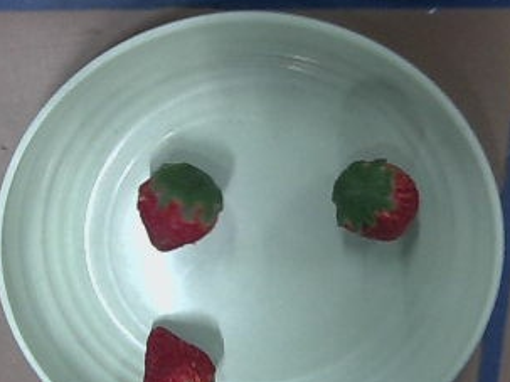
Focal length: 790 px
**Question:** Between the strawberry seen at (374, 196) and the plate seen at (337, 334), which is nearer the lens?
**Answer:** Looks like the strawberry.

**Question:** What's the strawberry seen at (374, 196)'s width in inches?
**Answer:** It's about 1.3 inches across.

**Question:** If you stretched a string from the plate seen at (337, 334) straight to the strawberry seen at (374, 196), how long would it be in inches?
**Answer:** 3.1 inches

